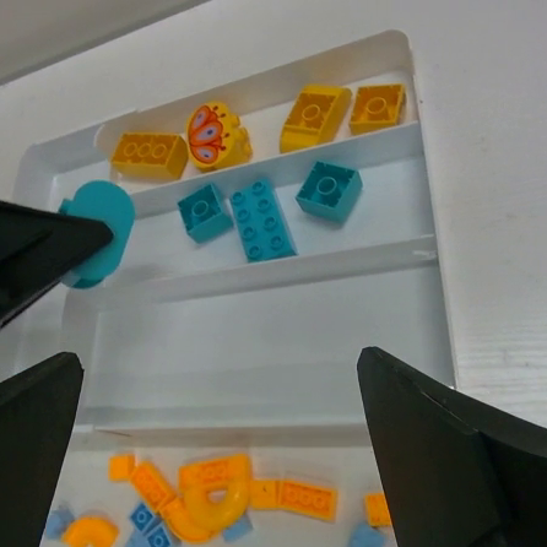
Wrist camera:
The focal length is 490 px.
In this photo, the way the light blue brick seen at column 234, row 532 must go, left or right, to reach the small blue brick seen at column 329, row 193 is right.
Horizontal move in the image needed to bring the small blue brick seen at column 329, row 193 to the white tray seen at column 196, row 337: left.
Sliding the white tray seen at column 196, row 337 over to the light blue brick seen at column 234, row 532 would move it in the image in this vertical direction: down.
